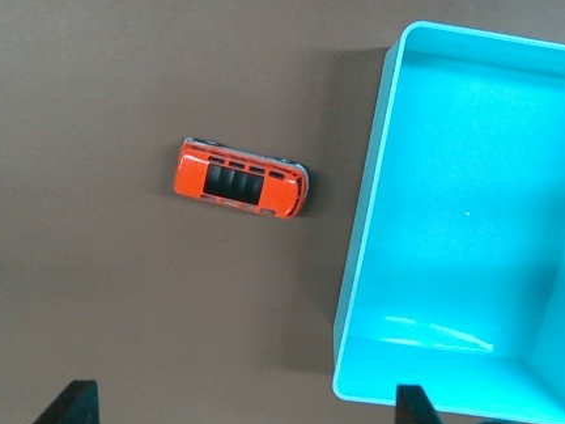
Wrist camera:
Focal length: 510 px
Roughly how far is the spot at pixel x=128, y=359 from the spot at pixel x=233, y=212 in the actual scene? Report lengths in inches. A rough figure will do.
About 8 in.

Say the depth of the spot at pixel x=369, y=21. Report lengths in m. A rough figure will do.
About 0.47 m.

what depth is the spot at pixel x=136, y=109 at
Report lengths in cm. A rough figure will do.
About 49 cm.

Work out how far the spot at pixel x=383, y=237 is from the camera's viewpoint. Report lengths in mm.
About 518 mm.

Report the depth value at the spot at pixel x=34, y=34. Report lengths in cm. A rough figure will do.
About 47 cm.

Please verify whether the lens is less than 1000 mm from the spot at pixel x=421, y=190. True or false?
True.

